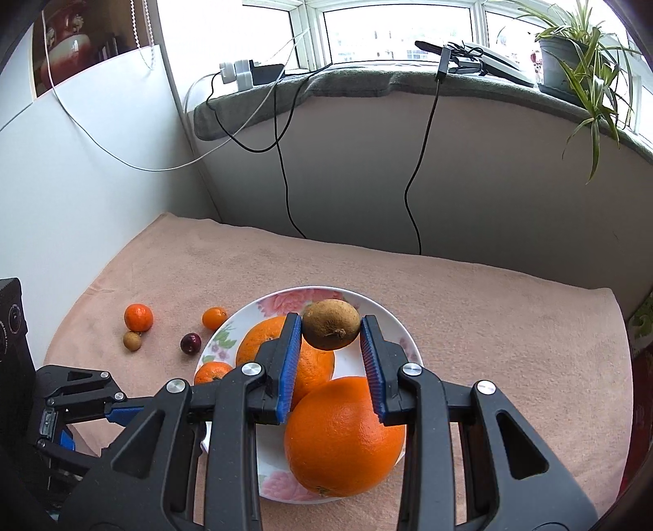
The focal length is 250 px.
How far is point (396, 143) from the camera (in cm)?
31.9
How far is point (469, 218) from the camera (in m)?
0.34
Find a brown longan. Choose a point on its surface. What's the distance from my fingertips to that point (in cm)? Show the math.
Where the fingertips would meet: at (330, 327), depth: about 12.9 cm
Brown longan: at (332, 330), depth: about 11.2 cm
Ahead = object depth - fingertip depth = 11.2 - 12.9 = -1.7 cm
Right of the fingertips: about 0.1 cm
Down from the fingertips: about -0.3 cm
Total distance = sqrt(ahead^2 + right^2 + down^2) = sqrt((-1.7)^2 + 0.1^2 + (-0.3)^2) = 1.7 cm
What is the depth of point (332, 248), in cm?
30.7
